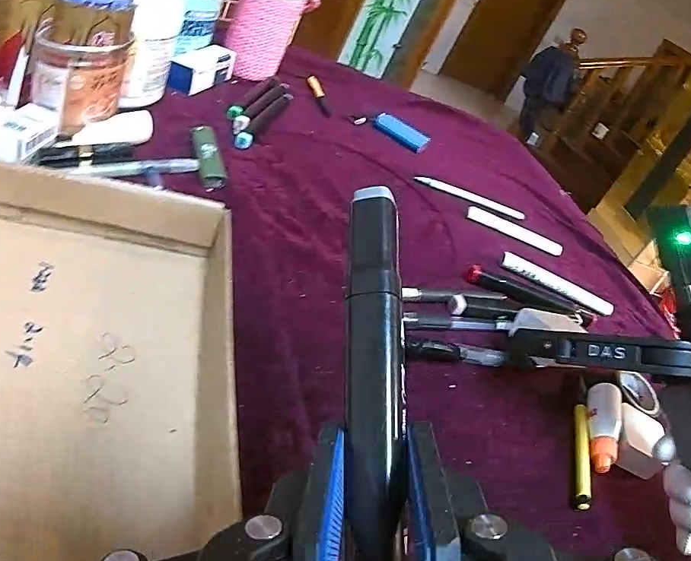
[request] Give the depth of point (202, 464) relative to the camera. Report lengths in centimetres.
[reply] Approximately 17.5 centimetres.
[request] For the log: distance between point (48, 523) and point (106, 466)? Report lengths in centimetres.
[reply] Approximately 3.7 centimetres.
[request] Could you check if the glue bottle at (603, 426) is closer to the camera than 20 centimetres? Write 1 for yes and 0 for no.
[reply] 0
[request] Let me check the distance from the yellow pen at (582, 456) to point (267, 195). Report lengths in centimetres.
[reply] Approximately 30.1 centimetres.
